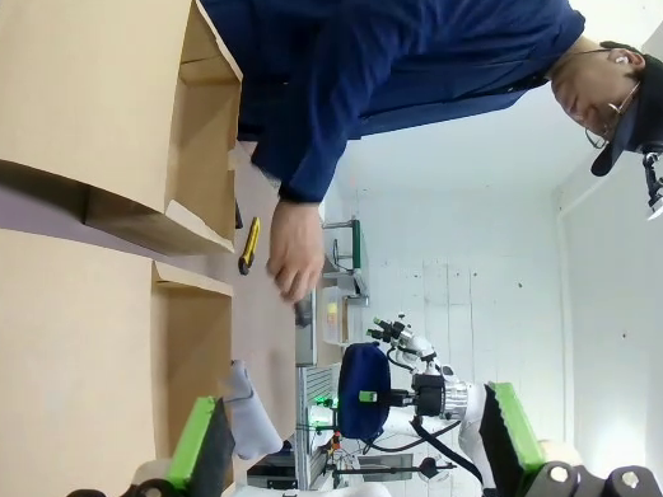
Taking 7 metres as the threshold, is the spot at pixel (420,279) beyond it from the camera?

No.

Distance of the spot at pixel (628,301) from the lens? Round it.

2.5 metres, roughly.

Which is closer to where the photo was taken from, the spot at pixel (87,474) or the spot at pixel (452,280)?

It looks like the spot at pixel (87,474) is nearer.

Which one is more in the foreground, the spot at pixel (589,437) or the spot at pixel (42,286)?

The spot at pixel (42,286), I think.

